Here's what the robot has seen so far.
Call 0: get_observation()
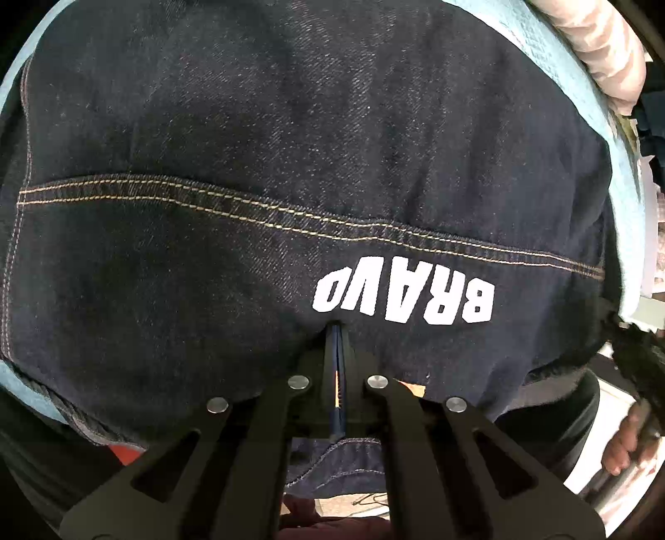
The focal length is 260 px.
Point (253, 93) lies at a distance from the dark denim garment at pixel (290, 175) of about 0.040 m.
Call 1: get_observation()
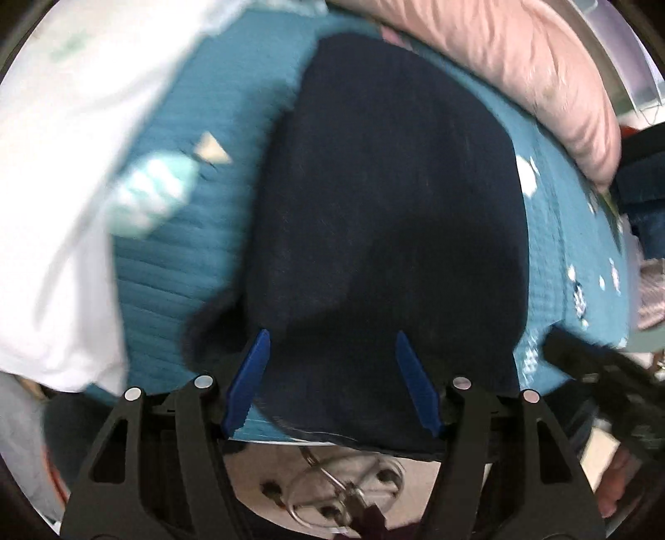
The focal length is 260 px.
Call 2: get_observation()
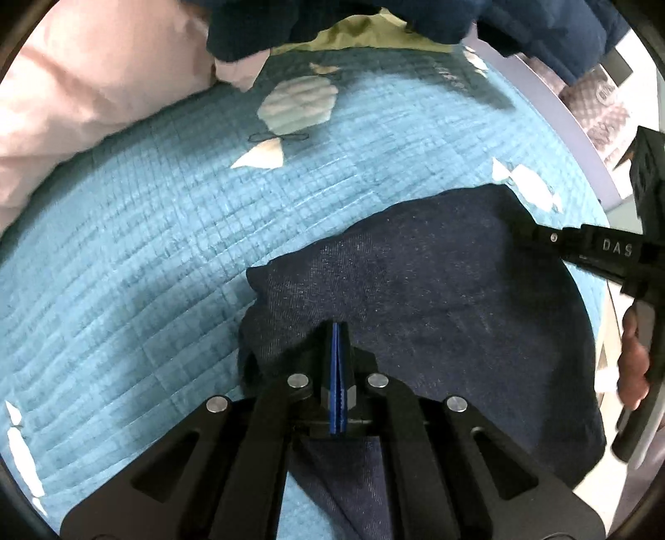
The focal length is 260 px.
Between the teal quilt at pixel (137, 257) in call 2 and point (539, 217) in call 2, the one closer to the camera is the teal quilt at pixel (137, 257) in call 2.
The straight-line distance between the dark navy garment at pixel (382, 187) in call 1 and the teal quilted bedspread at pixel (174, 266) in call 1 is 0.176 m.
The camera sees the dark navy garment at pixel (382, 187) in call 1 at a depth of 0.183 m.
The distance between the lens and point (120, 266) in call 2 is 0.123 m.
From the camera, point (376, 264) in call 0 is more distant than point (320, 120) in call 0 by 0.025 m.
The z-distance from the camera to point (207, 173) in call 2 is 0.156 m.
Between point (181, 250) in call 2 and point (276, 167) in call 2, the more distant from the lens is point (276, 167) in call 2.
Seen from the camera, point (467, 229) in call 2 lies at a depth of 0.175 m.
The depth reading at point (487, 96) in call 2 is 0.287 m.
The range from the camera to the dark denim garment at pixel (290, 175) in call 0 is 0.098 m.
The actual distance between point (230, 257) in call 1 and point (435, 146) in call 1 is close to 0.203 m.
